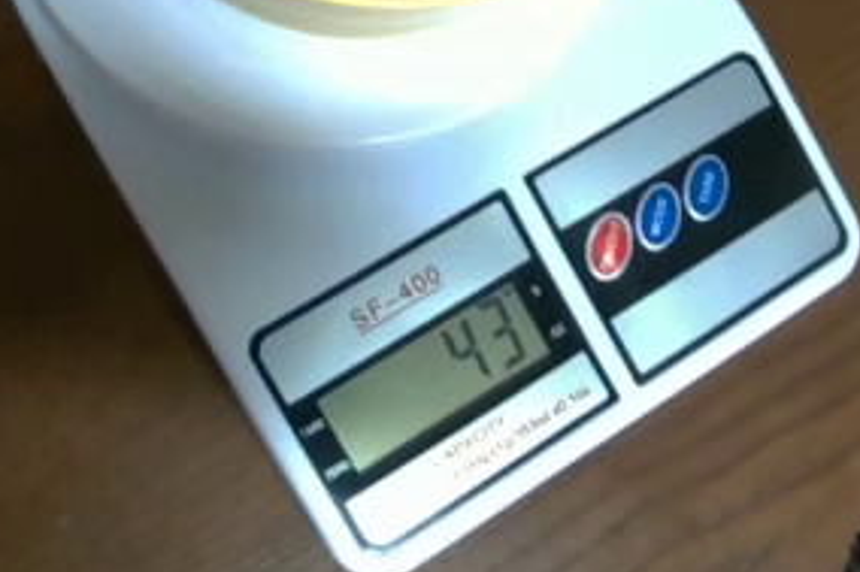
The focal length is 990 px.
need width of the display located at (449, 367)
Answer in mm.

I'd put it at 18 mm.

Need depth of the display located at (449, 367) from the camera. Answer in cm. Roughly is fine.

The display located at (449, 367) sits about 22 cm away.

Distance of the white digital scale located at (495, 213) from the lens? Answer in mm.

Maybe 223 mm.

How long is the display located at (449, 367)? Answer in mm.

Maybe 51 mm.

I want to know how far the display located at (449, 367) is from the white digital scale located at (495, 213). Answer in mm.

Straight line: 36 mm.

